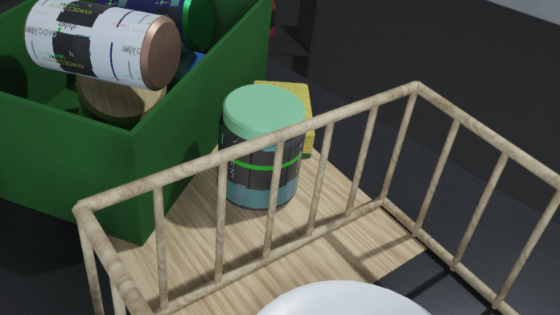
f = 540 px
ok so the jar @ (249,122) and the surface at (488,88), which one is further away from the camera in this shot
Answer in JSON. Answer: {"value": "surface at (488,88)"}
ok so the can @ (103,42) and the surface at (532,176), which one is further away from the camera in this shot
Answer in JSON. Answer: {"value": "surface at (532,176)"}
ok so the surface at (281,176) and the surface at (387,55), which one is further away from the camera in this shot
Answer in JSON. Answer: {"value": "surface at (387,55)"}
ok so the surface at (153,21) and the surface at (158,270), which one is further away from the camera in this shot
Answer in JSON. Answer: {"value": "surface at (153,21)"}
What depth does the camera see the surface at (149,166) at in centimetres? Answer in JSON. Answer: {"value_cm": 43.6}
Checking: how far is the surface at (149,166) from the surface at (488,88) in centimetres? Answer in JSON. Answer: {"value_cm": 211.1}
